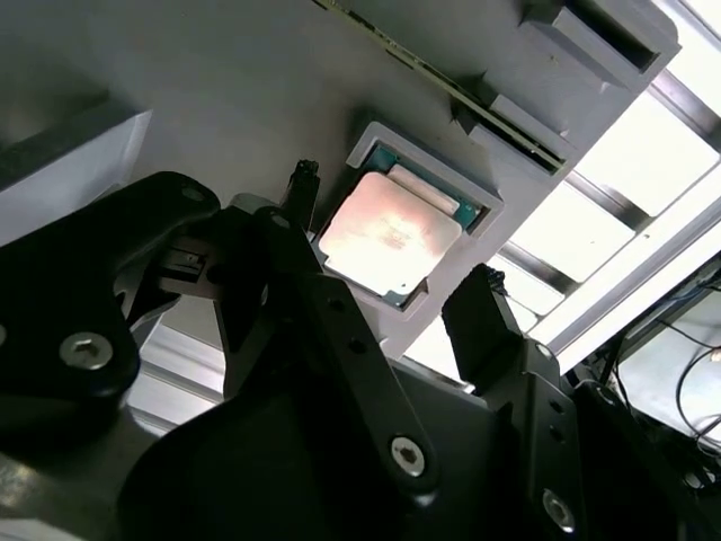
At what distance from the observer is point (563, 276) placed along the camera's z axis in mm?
202

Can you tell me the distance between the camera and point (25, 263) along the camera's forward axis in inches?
2.73

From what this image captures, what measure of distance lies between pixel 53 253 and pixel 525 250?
0.17 meters

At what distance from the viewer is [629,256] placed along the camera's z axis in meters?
0.19

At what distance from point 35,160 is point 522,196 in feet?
0.51

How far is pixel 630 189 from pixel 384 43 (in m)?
0.12

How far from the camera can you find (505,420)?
0.09m

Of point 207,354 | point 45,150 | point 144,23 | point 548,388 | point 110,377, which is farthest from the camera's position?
point 207,354

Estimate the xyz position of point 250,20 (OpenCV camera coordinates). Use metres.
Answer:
(-0.034, -0.079, 0.142)

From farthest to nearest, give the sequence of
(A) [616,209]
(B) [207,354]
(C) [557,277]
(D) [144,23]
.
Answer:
(B) [207,354], (C) [557,277], (A) [616,209], (D) [144,23]

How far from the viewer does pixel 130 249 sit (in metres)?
0.08

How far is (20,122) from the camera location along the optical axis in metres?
0.16

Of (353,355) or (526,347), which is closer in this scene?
(353,355)

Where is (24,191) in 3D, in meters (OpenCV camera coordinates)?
(-0.082, -0.019, 0.108)

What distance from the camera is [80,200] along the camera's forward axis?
14.4 centimetres

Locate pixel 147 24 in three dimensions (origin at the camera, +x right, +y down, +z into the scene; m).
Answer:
(-0.068, -0.079, 0.143)

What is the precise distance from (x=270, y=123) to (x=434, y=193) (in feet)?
0.21

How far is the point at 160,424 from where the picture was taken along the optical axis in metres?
0.26

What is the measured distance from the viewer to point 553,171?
14.1cm

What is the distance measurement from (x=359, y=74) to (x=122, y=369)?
12.3cm

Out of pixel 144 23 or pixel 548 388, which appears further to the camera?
pixel 144 23

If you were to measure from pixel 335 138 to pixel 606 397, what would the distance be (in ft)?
0.38

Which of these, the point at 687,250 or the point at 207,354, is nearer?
the point at 687,250
